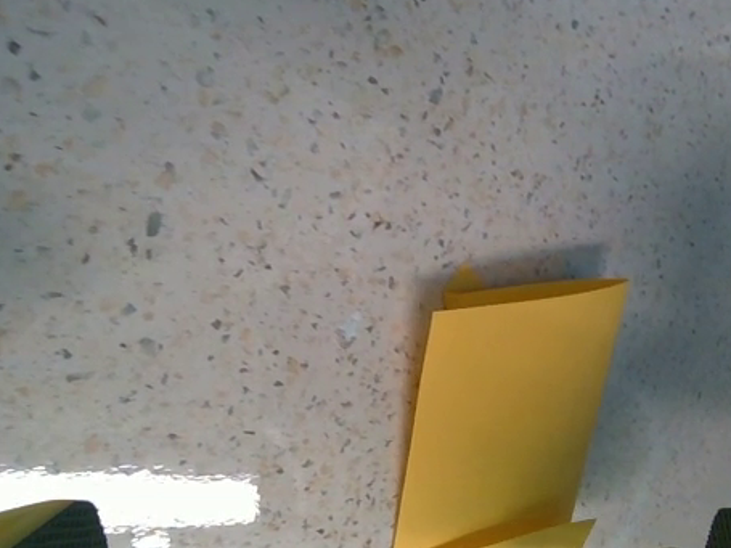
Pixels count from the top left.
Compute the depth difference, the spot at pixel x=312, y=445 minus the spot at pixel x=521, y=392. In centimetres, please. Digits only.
-4.0
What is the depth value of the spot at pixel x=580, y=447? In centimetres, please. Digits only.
25.7
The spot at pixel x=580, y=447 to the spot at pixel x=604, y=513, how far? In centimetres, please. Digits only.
7.6
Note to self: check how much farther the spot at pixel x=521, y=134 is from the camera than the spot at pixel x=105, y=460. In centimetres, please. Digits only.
5.5
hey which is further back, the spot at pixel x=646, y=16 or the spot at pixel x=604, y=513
spot at pixel x=604, y=513
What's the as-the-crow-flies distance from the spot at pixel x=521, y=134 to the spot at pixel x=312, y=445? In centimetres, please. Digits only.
11.7
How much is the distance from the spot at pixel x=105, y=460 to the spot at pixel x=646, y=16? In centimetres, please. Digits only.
22.6
